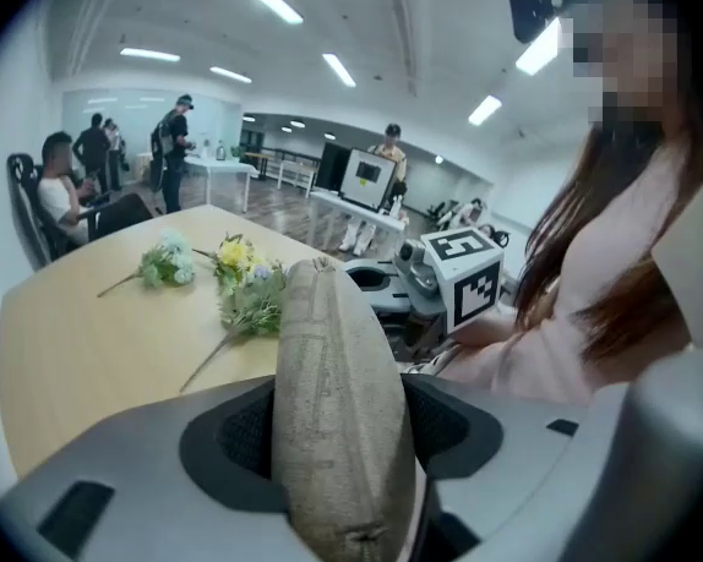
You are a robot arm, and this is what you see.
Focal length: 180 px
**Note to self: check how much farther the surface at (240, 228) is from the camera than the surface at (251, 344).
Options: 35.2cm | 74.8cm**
35.2cm

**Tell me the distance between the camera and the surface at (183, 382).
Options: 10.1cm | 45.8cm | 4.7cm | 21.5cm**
21.5cm

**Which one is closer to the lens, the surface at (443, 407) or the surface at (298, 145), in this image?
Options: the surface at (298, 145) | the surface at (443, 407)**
the surface at (443, 407)

